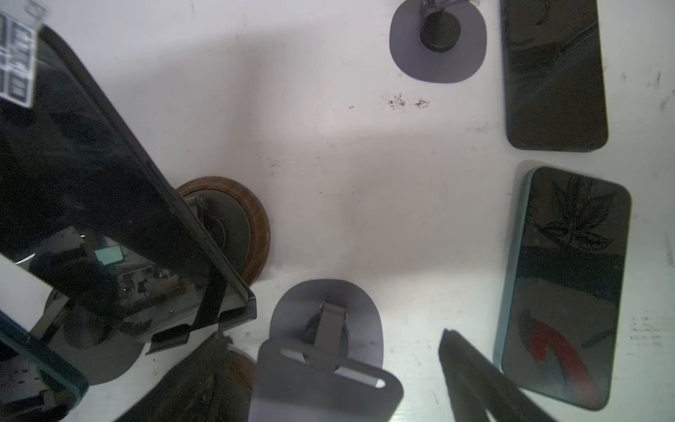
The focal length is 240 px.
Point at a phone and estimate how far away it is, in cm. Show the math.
Position in the image: (559, 314)
Edge pixels: (548, 395), (581, 175)
Span in pixels = √((581 − 548)² + (395 − 175)²) = 222 px
Real span ≈ 14.6 cm
Distance from the camera = focal length × real span ÷ span in pixels = 240 × 14.6 ÷ 222 = 15.8 cm
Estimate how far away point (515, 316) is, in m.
0.164
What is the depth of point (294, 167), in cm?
19.4
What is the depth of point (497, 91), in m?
0.197
